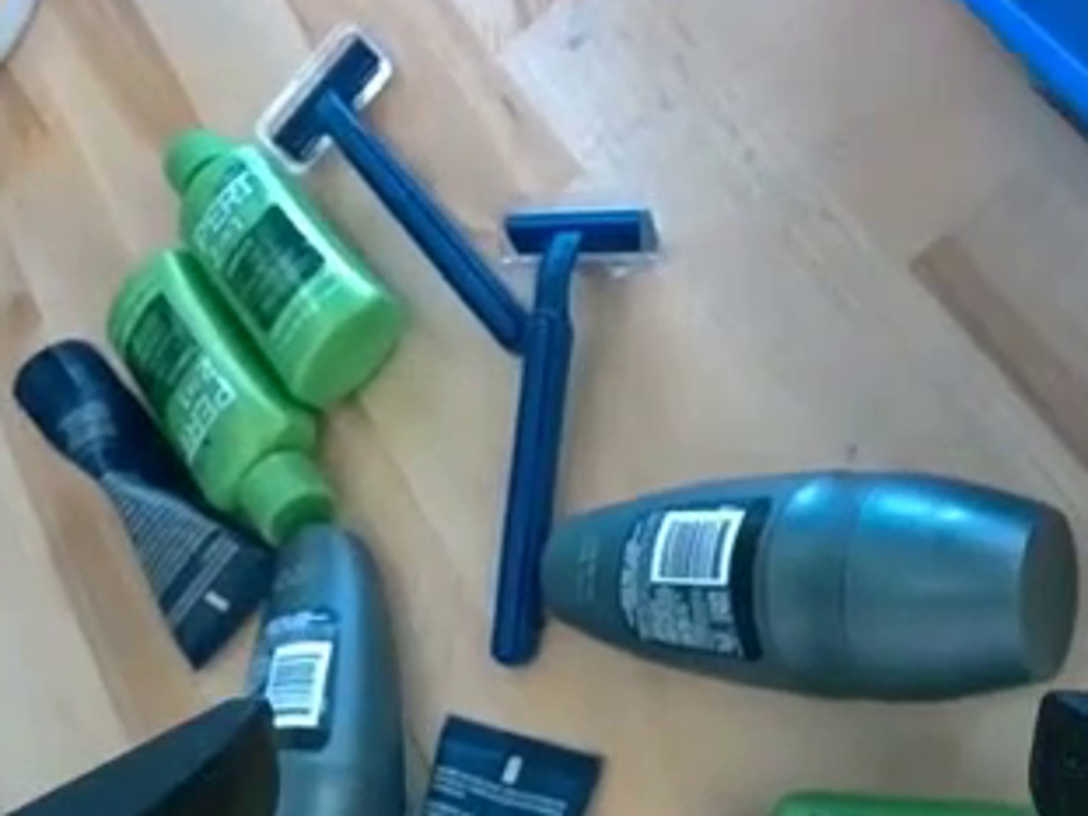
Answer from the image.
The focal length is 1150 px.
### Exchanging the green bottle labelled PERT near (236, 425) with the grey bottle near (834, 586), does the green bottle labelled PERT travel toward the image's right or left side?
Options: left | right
right

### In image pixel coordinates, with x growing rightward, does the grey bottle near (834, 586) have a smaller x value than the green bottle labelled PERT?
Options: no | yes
no

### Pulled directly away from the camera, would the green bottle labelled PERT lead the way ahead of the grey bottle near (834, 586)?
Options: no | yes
yes

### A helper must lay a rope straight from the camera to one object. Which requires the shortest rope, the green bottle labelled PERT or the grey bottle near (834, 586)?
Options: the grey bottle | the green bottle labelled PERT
the grey bottle

